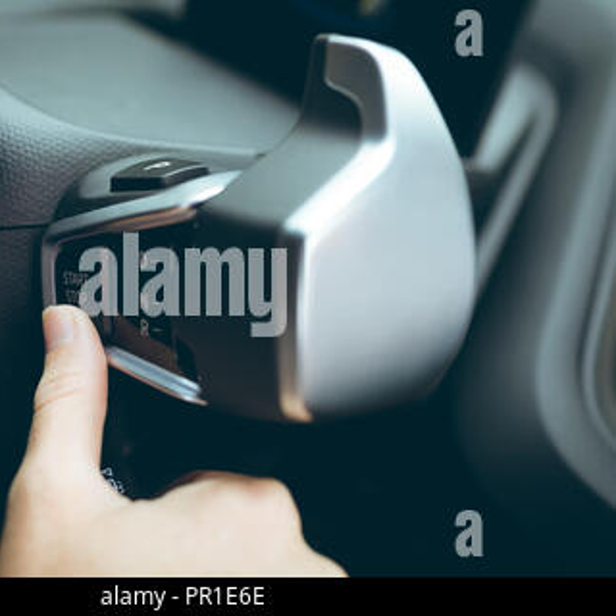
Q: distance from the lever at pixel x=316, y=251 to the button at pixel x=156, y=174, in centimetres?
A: 9.8 centimetres
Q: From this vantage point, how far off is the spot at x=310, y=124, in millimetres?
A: 399 millimetres
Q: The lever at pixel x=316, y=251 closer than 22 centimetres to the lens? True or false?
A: false
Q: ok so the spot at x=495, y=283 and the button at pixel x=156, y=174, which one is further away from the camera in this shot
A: the spot at x=495, y=283
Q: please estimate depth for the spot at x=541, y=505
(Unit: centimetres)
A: 51.4 centimetres
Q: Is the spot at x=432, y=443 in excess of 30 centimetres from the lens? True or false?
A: true
